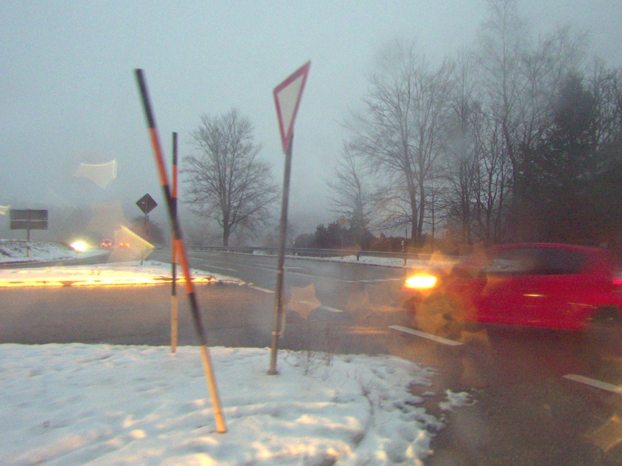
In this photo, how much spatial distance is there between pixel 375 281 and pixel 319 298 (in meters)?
4.59

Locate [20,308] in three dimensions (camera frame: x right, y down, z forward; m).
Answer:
(-5.16, 1.28, 7.44)

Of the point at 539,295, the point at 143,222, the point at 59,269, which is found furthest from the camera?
the point at 143,222

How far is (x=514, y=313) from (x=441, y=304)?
1090 mm

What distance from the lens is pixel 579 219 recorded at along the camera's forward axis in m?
20.7

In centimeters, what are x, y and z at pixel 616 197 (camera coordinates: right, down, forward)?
(1747, -197, 2368)

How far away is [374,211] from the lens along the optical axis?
34.6 meters

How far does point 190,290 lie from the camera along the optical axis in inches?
404

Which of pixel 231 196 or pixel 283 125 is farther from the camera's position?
pixel 231 196

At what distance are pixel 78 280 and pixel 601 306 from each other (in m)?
11.6

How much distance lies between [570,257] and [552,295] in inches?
24.2

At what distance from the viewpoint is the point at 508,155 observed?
22.0 metres

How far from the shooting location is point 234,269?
1668 cm

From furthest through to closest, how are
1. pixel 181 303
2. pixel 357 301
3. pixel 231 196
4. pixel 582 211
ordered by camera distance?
pixel 231 196 > pixel 582 211 > pixel 357 301 > pixel 181 303

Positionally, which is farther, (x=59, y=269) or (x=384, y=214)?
(x=384, y=214)

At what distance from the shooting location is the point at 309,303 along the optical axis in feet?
29.4

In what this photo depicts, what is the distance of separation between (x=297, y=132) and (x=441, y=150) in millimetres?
21028

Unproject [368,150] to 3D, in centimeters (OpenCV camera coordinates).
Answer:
(413, -566, 2955)

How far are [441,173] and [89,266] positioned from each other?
58.0 ft

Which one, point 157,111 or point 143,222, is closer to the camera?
point 157,111

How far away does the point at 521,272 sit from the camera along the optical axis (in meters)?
6.45

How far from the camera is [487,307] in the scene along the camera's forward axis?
6.58 meters

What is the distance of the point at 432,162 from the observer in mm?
25712
